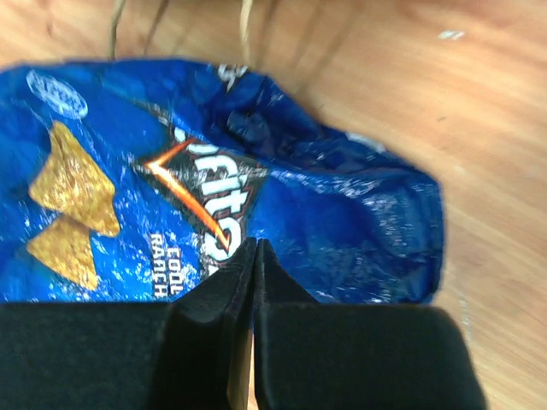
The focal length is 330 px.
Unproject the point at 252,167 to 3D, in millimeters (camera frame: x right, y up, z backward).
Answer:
(-10, 19, -178)

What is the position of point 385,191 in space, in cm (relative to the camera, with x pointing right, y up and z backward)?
(5.4, 0.5, -15.8)

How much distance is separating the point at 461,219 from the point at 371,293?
2.28 inches

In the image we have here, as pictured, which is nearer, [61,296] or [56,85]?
[56,85]

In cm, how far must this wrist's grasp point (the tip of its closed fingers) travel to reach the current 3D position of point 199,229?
5.1

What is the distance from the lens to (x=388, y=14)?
0.17 metres

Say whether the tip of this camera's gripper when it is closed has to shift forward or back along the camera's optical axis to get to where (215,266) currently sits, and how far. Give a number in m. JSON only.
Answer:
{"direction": "forward", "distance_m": 0.035}

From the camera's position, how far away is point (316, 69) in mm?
181

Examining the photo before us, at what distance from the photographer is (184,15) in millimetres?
202

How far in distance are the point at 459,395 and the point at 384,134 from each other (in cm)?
16.0

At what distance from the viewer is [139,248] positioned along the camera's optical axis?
19.1cm

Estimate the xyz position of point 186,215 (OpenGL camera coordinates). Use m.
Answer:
(-0.048, -0.007, -0.188)

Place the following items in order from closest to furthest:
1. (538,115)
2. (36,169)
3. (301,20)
(538,115), (301,20), (36,169)

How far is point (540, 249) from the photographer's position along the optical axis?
0.15 metres

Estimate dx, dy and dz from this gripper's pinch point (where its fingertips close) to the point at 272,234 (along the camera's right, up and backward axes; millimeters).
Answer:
(7, 3, -26)

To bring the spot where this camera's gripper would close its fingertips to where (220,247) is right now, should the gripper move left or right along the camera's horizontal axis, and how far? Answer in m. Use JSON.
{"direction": "left", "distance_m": 0.022}

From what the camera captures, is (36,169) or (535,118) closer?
(535,118)

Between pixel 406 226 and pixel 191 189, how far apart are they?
0.11 m

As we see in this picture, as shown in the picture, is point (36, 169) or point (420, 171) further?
point (36, 169)

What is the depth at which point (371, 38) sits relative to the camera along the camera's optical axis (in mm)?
172

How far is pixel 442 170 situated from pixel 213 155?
119mm

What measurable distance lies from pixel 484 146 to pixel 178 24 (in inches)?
7.33

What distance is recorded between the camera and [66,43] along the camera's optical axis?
229mm

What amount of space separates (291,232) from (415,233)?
60 millimetres

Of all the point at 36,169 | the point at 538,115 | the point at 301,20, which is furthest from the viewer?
the point at 36,169

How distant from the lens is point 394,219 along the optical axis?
0.518 feet

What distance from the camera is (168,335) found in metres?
0.03
